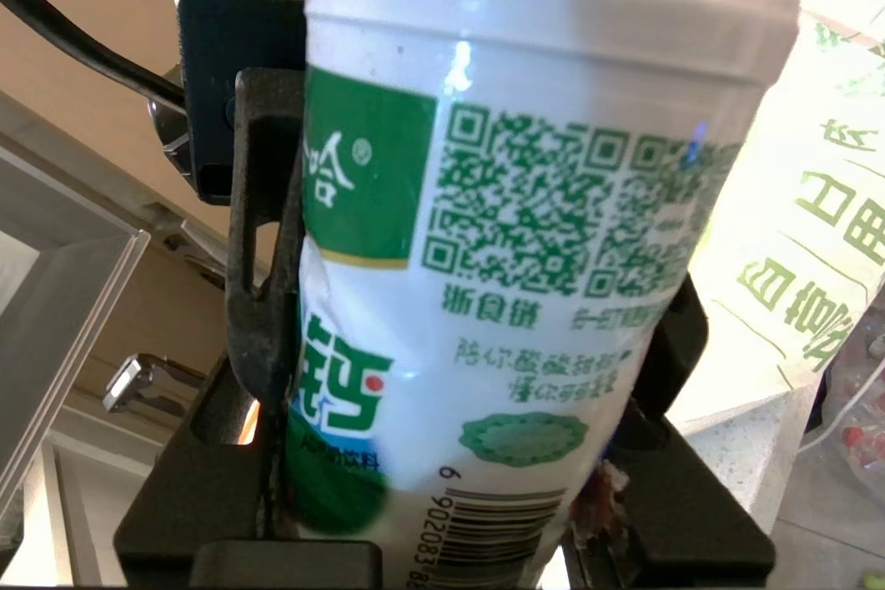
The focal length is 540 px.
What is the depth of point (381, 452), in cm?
6.4
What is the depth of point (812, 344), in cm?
23.8
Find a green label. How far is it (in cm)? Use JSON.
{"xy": [367, 134], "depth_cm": 5.1}
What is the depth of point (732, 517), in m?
0.065
